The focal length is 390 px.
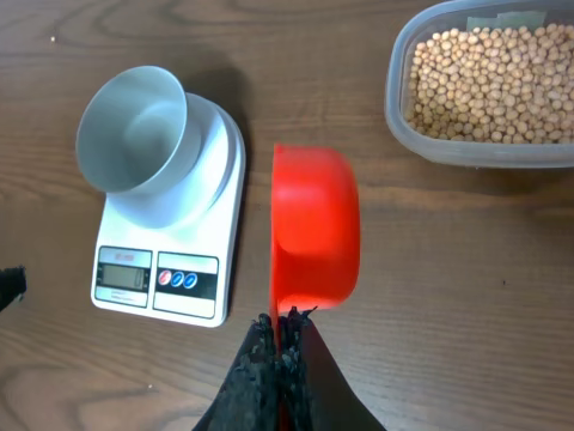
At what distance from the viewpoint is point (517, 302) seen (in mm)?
287

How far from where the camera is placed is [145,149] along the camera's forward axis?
0.378 m

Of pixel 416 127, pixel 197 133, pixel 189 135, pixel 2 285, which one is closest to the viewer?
pixel 2 285

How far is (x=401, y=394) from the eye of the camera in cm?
29.6

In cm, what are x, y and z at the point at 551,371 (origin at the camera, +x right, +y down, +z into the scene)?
(18.1, 10.7, 27.1)

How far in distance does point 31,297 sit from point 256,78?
35.7 cm

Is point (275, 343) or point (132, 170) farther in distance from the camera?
point (132, 170)

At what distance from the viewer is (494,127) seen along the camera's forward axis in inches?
10.55

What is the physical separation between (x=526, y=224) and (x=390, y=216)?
3.89 inches

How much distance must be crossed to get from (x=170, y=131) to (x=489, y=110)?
0.272m

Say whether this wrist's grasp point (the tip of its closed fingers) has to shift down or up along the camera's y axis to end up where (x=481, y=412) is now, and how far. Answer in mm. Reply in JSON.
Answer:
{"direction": "down", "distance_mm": 105}

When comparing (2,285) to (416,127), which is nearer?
(2,285)

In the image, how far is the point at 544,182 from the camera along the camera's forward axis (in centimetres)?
30.0

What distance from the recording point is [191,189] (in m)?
0.351

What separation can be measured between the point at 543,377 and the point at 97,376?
1.271ft

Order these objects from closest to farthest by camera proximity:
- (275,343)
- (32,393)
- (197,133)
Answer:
(275,343) → (197,133) → (32,393)

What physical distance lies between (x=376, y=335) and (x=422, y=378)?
0.044m

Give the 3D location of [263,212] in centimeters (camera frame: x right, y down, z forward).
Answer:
(-2.2, -0.3, 36.7)

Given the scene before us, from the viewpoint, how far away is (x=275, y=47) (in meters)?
0.408

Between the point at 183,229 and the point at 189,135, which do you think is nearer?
the point at 189,135

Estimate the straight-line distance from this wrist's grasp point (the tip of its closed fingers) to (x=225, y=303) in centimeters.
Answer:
25.8

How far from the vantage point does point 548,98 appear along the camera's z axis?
26.3 centimetres

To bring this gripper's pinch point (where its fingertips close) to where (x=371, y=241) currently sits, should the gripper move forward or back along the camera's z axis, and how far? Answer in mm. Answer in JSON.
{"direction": "forward", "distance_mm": 235}

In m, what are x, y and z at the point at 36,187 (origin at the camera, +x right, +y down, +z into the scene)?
(-0.317, -0.036, 0.474)

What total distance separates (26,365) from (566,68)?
56.4 centimetres

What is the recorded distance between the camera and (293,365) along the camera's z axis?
0.229 feet

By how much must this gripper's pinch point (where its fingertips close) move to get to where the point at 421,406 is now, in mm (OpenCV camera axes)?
(104, 107, 195)
